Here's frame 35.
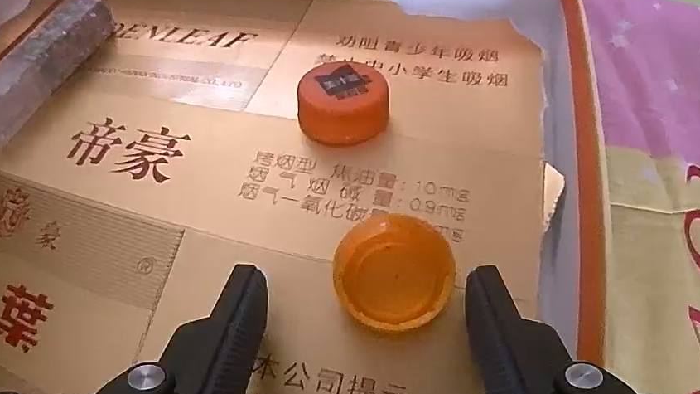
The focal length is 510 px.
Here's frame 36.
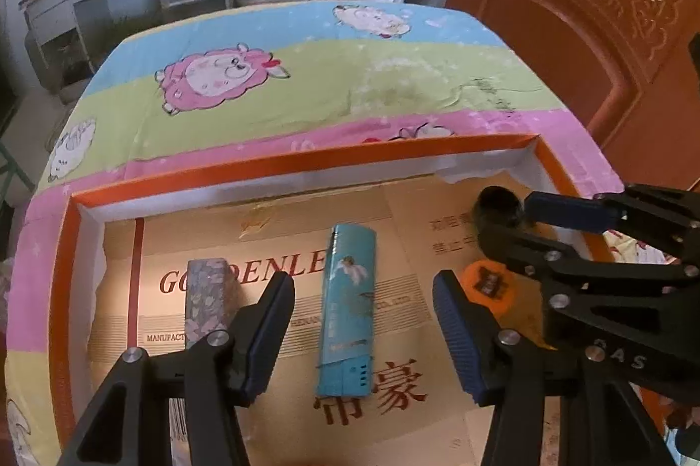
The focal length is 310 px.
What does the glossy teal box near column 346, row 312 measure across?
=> Around 2.2 cm
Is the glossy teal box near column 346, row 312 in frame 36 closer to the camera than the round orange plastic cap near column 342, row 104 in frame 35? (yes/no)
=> Yes
